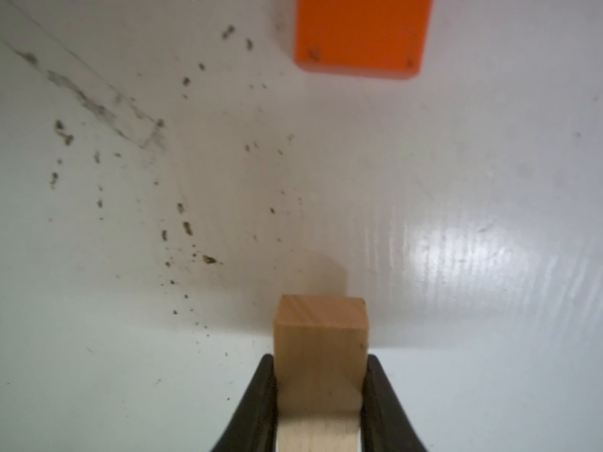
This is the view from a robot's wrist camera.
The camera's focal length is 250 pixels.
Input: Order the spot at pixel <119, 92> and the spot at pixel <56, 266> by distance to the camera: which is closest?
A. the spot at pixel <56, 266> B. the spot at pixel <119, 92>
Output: B
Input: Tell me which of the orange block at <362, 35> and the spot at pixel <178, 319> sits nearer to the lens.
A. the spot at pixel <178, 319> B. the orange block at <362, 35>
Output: B
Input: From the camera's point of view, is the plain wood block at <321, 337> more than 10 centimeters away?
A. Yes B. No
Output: B
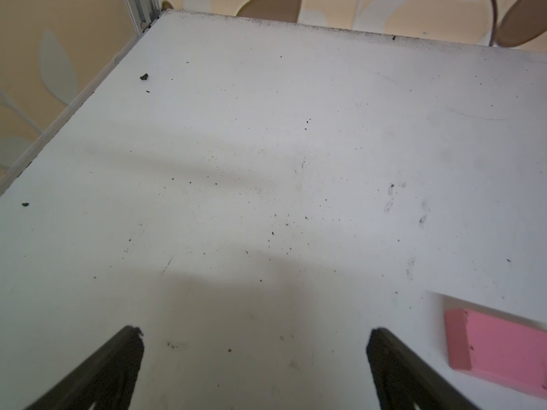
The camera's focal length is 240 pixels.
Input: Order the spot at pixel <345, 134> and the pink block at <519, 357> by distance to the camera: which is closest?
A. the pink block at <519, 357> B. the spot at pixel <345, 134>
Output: A
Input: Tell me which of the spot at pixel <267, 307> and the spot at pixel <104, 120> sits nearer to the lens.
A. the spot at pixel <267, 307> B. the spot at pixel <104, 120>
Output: A
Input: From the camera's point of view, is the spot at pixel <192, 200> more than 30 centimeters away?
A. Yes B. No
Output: B
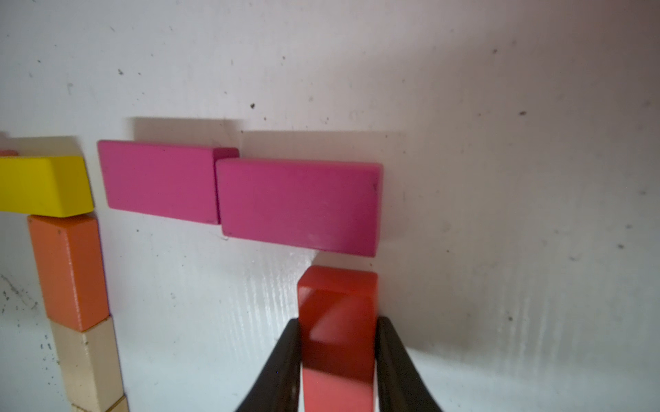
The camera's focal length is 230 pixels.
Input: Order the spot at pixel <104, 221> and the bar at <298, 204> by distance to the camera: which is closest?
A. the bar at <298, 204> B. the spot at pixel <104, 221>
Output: A
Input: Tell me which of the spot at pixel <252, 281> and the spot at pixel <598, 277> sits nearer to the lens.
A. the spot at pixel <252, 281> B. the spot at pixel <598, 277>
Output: B
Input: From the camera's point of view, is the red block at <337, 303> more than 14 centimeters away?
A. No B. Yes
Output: A
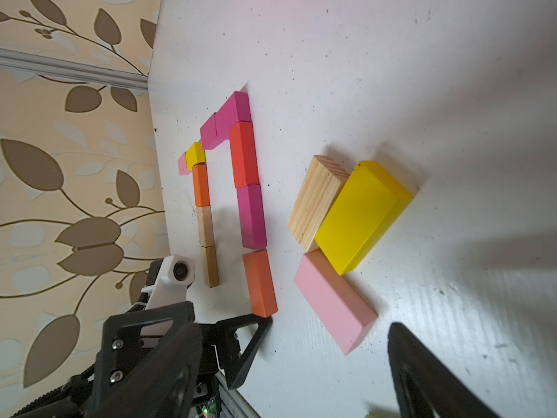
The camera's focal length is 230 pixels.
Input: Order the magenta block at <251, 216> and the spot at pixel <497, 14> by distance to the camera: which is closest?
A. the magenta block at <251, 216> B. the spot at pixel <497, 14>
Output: B
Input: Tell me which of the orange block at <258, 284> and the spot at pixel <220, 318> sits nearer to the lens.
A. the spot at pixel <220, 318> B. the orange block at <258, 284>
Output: B
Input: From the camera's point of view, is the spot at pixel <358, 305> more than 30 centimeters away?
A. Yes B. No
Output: B
